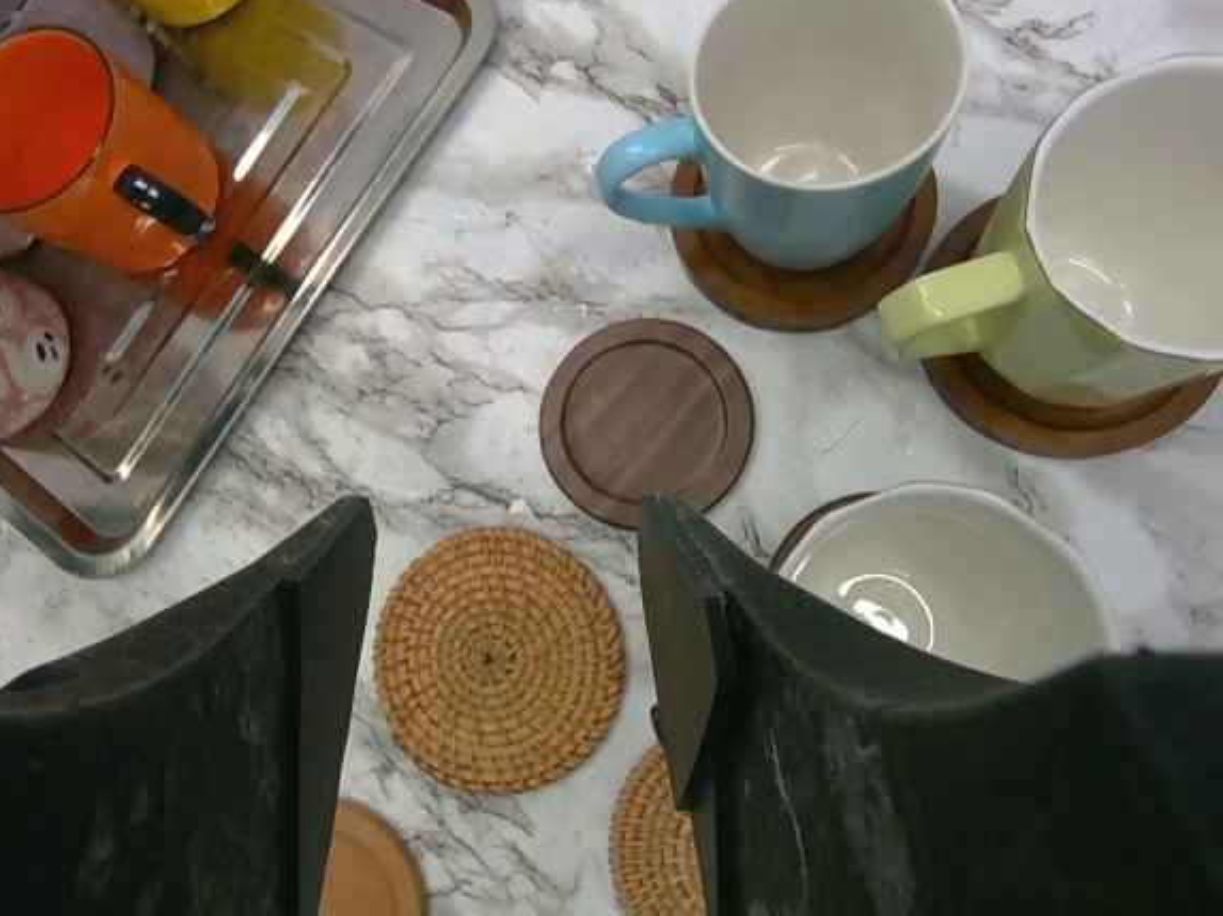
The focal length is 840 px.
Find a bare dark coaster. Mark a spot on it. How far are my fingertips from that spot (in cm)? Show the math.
Where the fingertips would meet: pixel (505, 510), depth ≈ 14.9 cm
Bare dark coaster: pixel (647, 421), depth ≈ 35.3 cm
Ahead = object depth - fingertip depth = 35.3 - 14.9 = 20.4 cm
Right of the fingertips ≈ 5.0 cm
Down from the fingertips ≈ -1.2 cm
Total distance = √(ahead² + right² + down²) = √(20.4² + 5.0² + (-1.2)²) = 21.0 cm
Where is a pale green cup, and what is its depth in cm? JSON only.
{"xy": [1138, 212], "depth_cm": 25.6}
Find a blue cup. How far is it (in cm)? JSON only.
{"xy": [818, 105], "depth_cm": 32.3}
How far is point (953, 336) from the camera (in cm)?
25.8
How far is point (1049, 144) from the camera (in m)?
0.226
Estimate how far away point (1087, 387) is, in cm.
26.3
